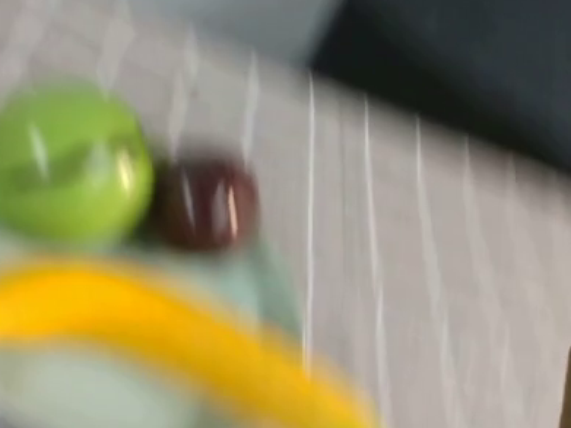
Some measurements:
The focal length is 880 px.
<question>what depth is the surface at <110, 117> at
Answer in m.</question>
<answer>0.399 metres</answer>
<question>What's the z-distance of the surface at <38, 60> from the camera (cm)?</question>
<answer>52.3 centimetres</answer>
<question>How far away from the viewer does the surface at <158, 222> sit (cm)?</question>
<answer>43.5 centimetres</answer>
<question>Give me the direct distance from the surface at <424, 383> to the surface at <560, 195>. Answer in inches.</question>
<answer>13.6 inches</answer>
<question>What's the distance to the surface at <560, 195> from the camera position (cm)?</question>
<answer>80.3 centimetres</answer>
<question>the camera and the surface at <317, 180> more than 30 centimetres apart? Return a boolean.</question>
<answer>True</answer>
